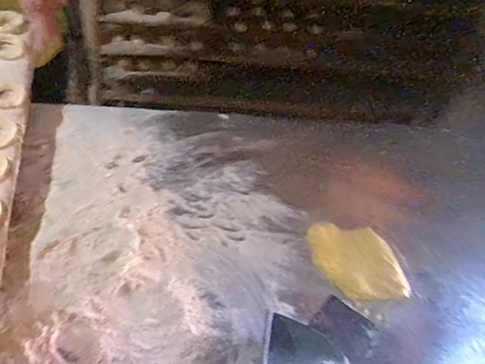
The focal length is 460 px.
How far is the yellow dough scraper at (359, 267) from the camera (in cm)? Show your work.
Endpoints: (319, 222), (393, 300)
Real size ≈ 16.1 cm
Size in pixels = √((393 - 319)² + (300 - 222)²) = 108 px
Depth = focal length · real size / size in pixels = 460 · 16.1 / 108 = 68.6 cm
